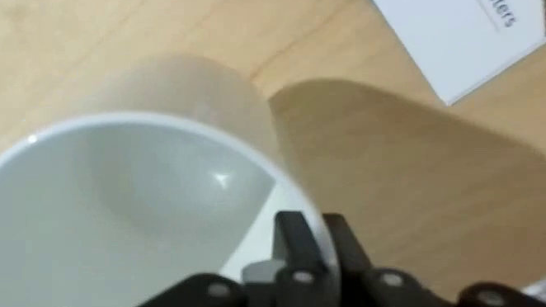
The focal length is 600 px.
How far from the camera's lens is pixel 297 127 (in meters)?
0.302

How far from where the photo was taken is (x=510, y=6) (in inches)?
10.97

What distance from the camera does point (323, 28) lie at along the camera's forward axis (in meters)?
0.284

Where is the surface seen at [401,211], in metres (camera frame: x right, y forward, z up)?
(0.066, 0.322, -0.031)

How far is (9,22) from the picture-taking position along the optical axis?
0.912 ft

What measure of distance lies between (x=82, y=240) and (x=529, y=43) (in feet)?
0.697

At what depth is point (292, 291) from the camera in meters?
0.122

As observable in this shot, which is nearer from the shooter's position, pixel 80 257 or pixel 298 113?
pixel 80 257

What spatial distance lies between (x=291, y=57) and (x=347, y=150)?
56 millimetres

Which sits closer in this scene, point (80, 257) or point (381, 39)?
point (80, 257)

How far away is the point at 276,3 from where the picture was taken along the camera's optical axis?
27.9cm

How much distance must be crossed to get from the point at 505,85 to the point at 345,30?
0.261ft

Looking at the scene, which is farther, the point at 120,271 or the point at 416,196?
the point at 416,196

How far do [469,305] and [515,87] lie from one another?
0.649 ft

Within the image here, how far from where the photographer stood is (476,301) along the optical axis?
12.3 centimetres

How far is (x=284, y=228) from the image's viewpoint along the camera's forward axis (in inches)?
6.09

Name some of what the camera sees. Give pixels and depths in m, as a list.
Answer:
- cup (79, 231): 0.197 m

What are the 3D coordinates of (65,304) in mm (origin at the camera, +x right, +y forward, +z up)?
(-64, 180, -47)
